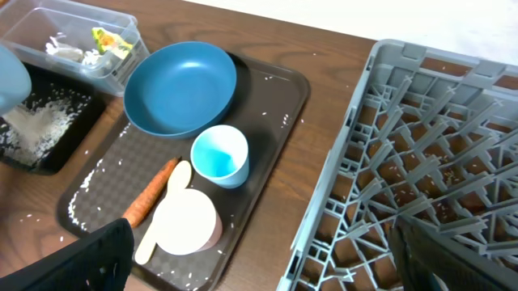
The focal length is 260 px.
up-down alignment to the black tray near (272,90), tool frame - 38 millimetres down
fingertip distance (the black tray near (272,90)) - 409 millimetres
